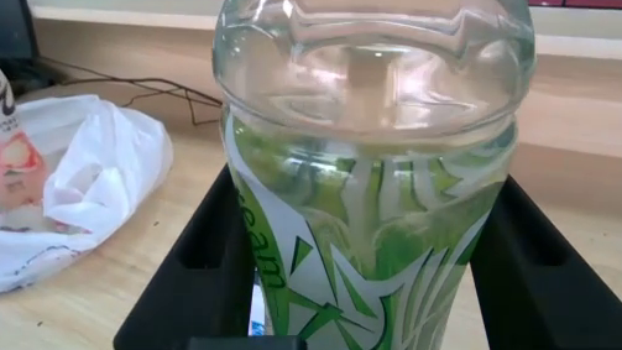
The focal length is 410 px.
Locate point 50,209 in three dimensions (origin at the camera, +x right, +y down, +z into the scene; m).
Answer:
(-0.293, 0.039, 0.465)

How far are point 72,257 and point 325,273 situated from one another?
402 mm

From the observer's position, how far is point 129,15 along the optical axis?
0.586 metres

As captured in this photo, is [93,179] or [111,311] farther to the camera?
[93,179]

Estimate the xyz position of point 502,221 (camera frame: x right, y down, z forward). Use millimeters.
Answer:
(45, 11, 92)

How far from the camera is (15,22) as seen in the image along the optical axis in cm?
66.0

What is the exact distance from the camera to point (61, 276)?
40.6 centimetres

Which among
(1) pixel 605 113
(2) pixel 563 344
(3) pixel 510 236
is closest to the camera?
(2) pixel 563 344

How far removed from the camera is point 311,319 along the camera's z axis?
3.78 inches

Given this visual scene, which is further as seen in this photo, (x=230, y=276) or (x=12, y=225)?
(x=12, y=225)

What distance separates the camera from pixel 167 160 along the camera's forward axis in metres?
0.497

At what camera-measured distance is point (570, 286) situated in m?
0.073

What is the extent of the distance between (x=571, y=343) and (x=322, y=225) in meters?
0.046

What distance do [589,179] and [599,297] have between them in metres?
0.463

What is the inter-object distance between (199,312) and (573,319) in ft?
0.211

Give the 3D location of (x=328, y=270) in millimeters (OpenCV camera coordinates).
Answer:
(4, 20, 86)

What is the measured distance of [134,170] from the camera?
1.471 feet

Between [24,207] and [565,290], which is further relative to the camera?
[24,207]

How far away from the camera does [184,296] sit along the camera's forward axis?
0.076 meters

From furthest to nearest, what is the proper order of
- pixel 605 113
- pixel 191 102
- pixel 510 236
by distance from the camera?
pixel 191 102
pixel 605 113
pixel 510 236

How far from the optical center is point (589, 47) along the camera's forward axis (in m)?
0.353

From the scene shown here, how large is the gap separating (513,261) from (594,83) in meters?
0.471

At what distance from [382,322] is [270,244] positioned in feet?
0.104
